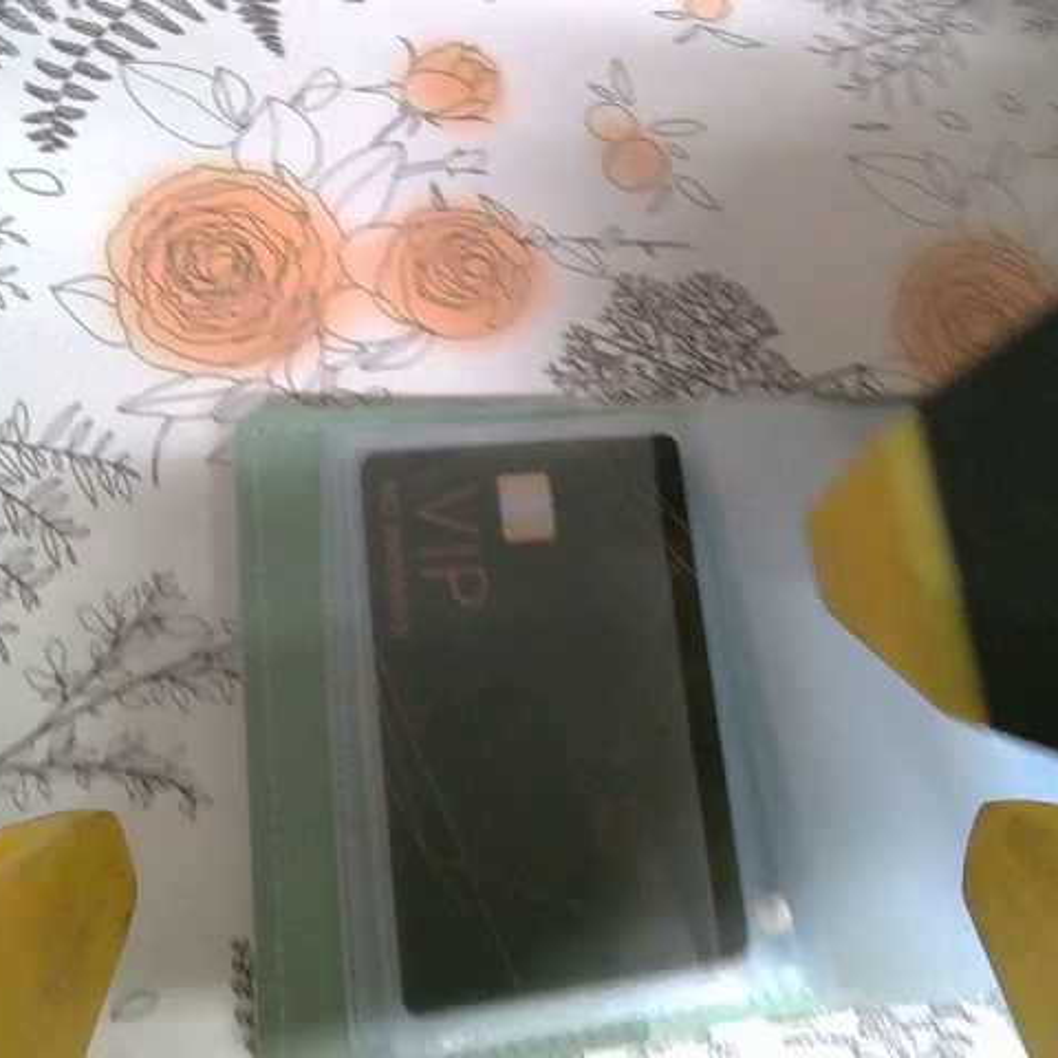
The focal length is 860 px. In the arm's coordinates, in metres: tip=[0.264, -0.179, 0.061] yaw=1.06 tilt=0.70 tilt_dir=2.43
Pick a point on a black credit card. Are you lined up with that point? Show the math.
Black credit card: at (543, 728)
Going straight down, the gripper lands at: (511, 814)
Offset right in the image ~ 0.005 m
Offset up in the image ~ 0.013 m
Image right, in the arm's axes = (cos(yaw), sin(yaw)) = (cos(1.06), sin(1.06)) = (0.489, 0.872)
Image up, in the arm's axes = (-sin(yaw), cos(yaw)) = (-0.872, 0.489)
Move = offset right * image right + offset up * image up = 0.005 * (0.489, 0.872) + 0.013 * (-0.872, 0.489) = (-0.009, 0.011) m
New position = tip + move = (0.264, -0.179) + (-0.009, 0.011) = (0.255, -0.168) m
Distance to move = sqrt((-0.009)**2 + 0.011**2) = 0.014 m
Lined up (within 0.02 m)? 0.014 < 0.02, so yes
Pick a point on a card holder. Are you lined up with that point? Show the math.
Card holder: at (278, 728)
Going straight down, the gripper lands at: (511, 814)
Offset right in the image ~ -0.036 m
Offset up in the image ~ 0.013 m
Image right, in the arm's axes = (cos(yaw), sin(yaw)) = (cos(1.06), sin(1.06)) = (0.489, 0.872)
Image up, in the arm's axes = (-sin(yaw), cos(yaw)) = (-0.872, 0.489)
Move = offset right * image right + offset up * image up = -0.036 * (0.489, 0.872) + 0.013 * (-0.872, 0.489) = (-0.029, -0.025) m
New position = tip + move = (0.264, -0.179) + (-0.029, -0.025) = (0.235, -0.204) m
Distance to move = sqrt((-0.029)**2 + (-0.025)**2) = 0.038 m
Lined up (within 0.02 m)? 0.038 >= 0.02, so no
